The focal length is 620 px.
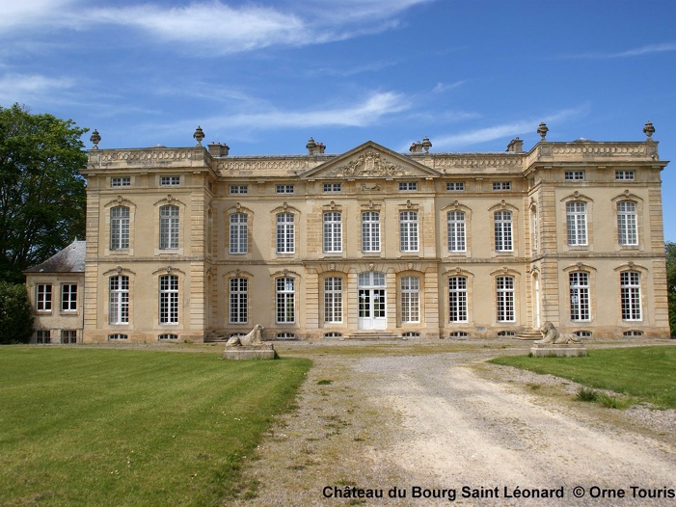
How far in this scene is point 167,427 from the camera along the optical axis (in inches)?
320

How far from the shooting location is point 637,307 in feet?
94.0

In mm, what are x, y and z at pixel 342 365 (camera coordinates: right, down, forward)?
(128, 3029, 16695)

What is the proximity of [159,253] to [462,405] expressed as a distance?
21532 millimetres

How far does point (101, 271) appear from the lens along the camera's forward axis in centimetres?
2913

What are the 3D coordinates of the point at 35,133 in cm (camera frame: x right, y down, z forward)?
(-1708, -677, 3453)

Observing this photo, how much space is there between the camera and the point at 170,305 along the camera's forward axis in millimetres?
29031

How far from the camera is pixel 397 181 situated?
99.7 feet

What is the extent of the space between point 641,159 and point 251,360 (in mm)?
21301

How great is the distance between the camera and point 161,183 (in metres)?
29.3

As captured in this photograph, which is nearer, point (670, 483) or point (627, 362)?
point (670, 483)

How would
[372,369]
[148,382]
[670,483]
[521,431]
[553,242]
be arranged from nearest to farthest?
[670,483]
[521,431]
[148,382]
[372,369]
[553,242]

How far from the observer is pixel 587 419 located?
30.5 ft

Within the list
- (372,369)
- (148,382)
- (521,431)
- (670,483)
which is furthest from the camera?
(372,369)

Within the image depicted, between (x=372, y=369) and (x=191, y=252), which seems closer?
(x=372, y=369)

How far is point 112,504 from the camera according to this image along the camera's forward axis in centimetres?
542

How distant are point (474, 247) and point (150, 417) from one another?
23.8m

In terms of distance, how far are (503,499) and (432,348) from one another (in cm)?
1725

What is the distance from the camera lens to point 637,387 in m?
11.5

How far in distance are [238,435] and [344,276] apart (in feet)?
73.1

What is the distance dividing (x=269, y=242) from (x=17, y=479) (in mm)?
24868

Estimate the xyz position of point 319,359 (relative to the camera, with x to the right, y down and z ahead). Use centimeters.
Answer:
(-56, 321, 1884)

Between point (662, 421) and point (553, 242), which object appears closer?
point (662, 421)
